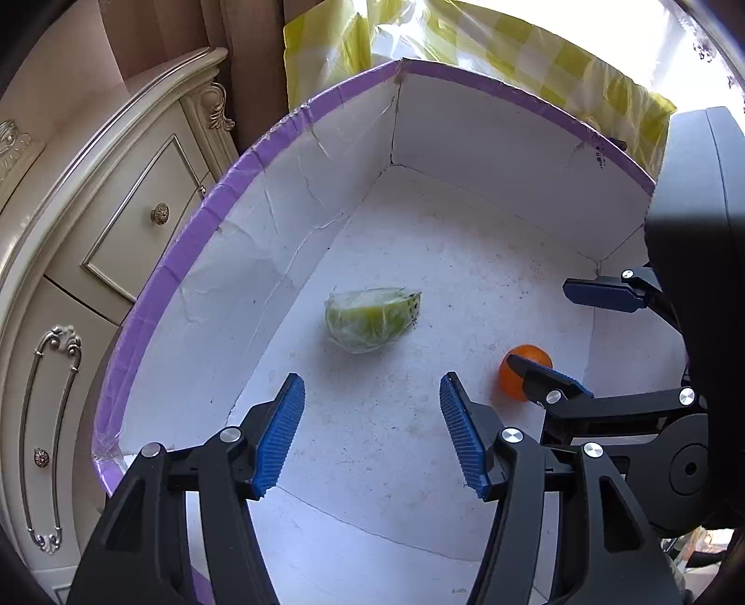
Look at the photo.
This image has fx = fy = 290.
Would pushing the plastic-wrapped orange-yellow fruit near (511,383) away from the pale green plastic-wrapped fruit near (363,320) send it rightward in this image? yes
To drag the pale green plastic-wrapped fruit near (363,320) away from the plastic-wrapped orange-yellow fruit near (511,383), should I pull it rightward in the picture? no
